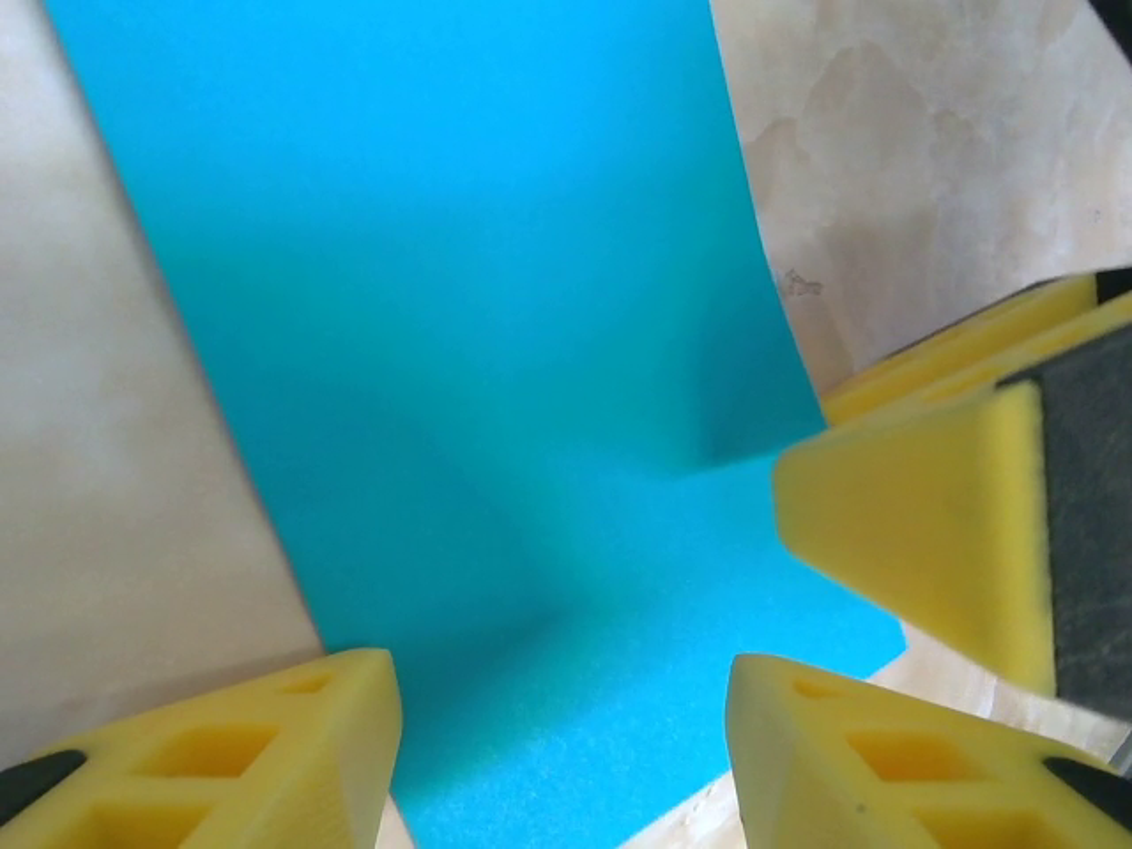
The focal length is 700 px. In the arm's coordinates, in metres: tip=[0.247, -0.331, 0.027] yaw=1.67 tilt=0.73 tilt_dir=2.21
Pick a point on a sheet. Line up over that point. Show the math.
Sheet: pixel (496, 319)
Where the gripper would land: (504, 650)
Gap right in the picture: about -0.001 m
Gap up in the picture: about 0.049 m
Picture right, in the arm's axes = (cos(yaw), sin(yaw)) = (cos(1.67), sin(1.67)) = (-0.099, 0.995)
Picture up, in the arm's axes = (-sin(yaw), cos(yaw)) = (-0.995, -0.099)
Move = gap right * picture right + gap up * picture up = -0.001 * (-0.099, 0.995) + 0.049 * (-0.995, -0.099) = (-0.049, -0.006) m
Goal = tip + move = (0.247, -0.331) + (-0.049, -0.006) = (0.198, -0.337) m
Length of the move = sqrt((-0.049)^2 + (-0.006)^2) = 0.049 m
Lined up before moving (within 0.02 m)? 0.049 >= 0.02, so no
